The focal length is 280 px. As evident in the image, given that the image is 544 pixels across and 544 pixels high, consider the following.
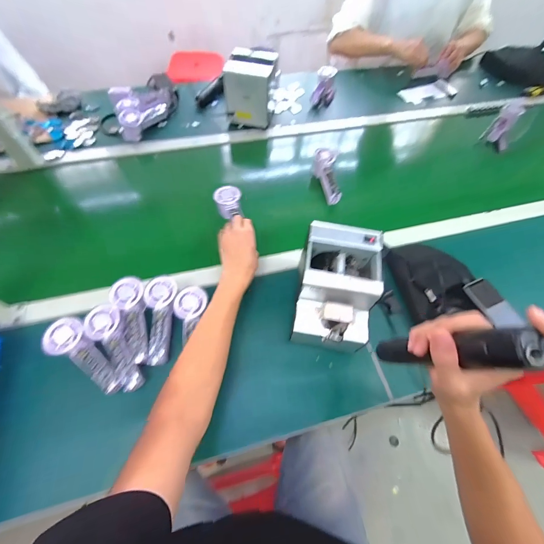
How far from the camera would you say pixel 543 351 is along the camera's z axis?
0.209 meters

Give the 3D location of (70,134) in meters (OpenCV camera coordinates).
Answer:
(-0.581, -0.397, 0.795)

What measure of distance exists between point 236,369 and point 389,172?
69.37 inches

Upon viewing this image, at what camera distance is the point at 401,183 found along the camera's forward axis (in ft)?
6.048

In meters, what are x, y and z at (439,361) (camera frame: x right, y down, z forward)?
(0.159, 0.084, 0.261)

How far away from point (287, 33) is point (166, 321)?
7.164 ft

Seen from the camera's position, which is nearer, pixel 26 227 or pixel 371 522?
pixel 26 227

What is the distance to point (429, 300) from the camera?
1.873 feet

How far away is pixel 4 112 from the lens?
0.667 m

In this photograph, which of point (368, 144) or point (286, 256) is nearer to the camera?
point (286, 256)

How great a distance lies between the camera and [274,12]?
6.888ft

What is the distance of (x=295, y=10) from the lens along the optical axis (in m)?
2.070

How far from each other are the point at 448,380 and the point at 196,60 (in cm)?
207.9

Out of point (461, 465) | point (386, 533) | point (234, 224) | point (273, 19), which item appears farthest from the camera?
point (273, 19)

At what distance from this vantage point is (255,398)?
1.741ft

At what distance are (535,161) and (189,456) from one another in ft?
5.634

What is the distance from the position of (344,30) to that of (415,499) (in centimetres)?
184.2

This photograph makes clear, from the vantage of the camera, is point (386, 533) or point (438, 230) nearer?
point (386, 533)

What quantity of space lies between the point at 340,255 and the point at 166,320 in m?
0.329

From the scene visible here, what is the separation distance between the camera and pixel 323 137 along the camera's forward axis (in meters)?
2.484

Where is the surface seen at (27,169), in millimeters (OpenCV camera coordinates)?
(-655, -274, 739)

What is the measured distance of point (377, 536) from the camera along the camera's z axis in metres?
1.037

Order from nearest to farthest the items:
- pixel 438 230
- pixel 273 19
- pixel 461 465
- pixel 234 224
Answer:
pixel 461 465 → pixel 234 224 → pixel 438 230 → pixel 273 19
